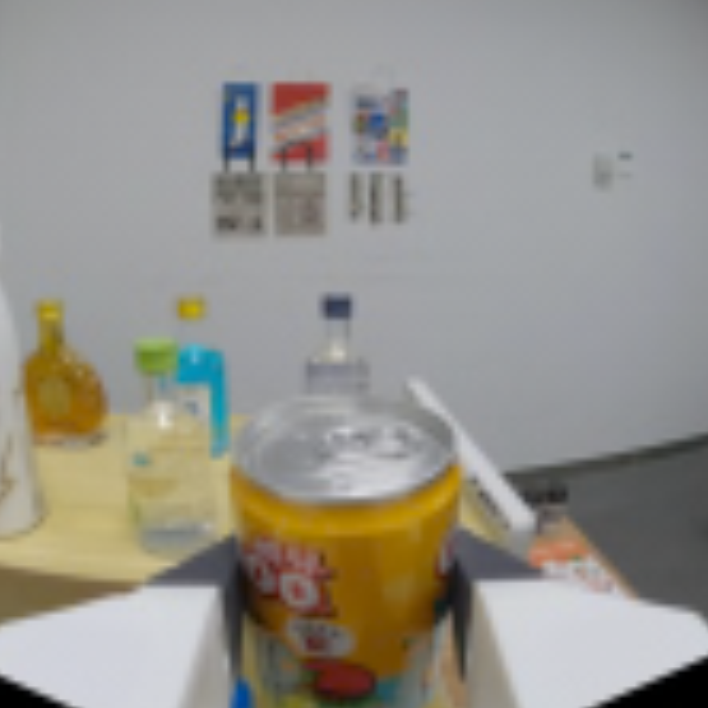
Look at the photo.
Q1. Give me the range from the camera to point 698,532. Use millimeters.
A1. 1844

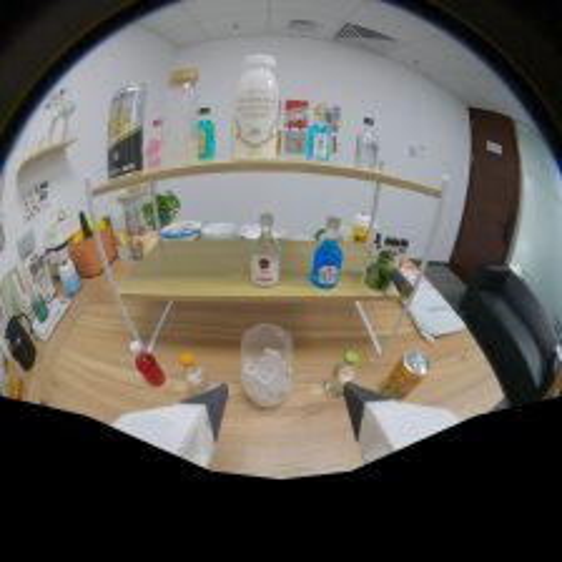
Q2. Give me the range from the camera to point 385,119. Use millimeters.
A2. 1504

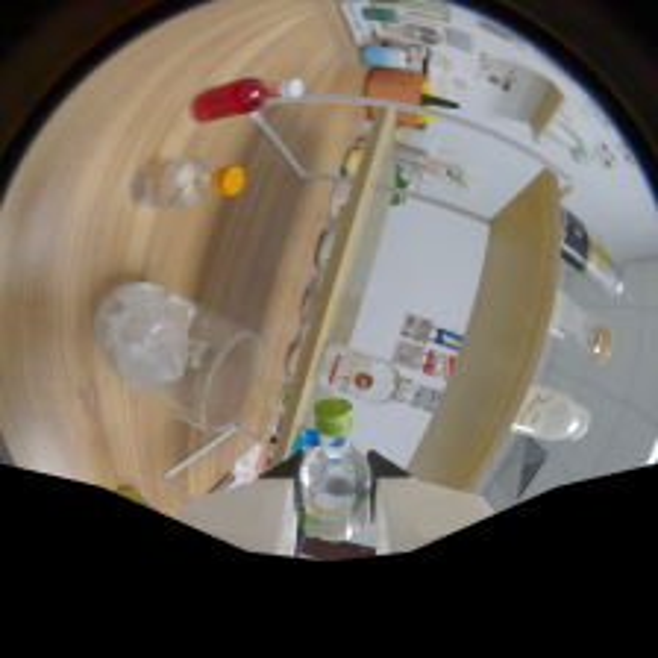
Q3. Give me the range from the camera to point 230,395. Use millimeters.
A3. 156

